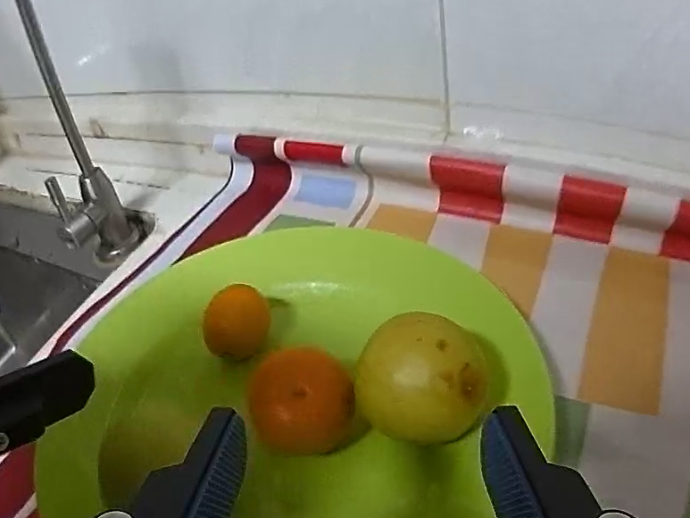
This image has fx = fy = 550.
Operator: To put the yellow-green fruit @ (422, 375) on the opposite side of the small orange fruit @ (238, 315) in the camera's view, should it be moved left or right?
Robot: left
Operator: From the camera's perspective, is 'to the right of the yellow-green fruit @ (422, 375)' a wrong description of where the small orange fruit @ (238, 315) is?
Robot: yes
